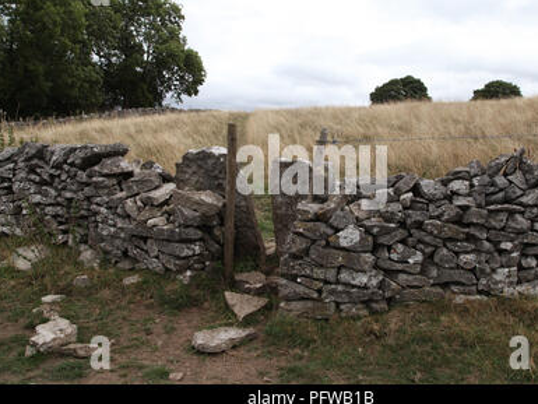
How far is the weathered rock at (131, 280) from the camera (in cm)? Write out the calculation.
Opposite edges: (122, 282), (141, 278)
Physical span ≈ 28.0 cm
Apparent span = √((141 − 122)² + (282 − 278)²) = 19 px
Focal length ≈ 410 px
Distance = focal length × physical span / apparent span = 410 × 28.0 / 19 = 604.2 cm
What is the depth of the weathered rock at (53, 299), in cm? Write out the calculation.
Opposite edges: (40, 299), (65, 297)
Physical span ≈ 34.4 cm
Apparent span = √((65 − 40)² + (299 − 297)²) = 25 px
Distance = focal length × physical span / apparent span = 410 × 34.4 / 25 = 564.2 cm
